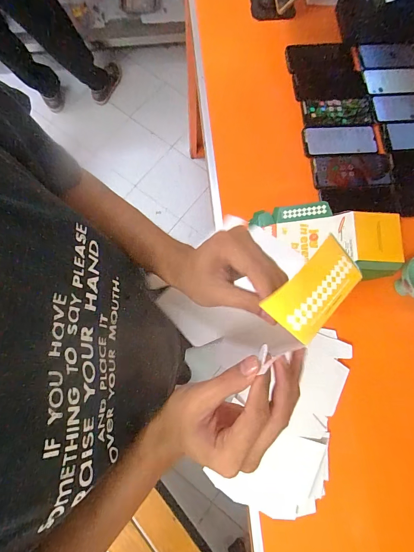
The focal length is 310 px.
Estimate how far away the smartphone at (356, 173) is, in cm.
69.8
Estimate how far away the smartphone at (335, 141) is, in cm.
70.7
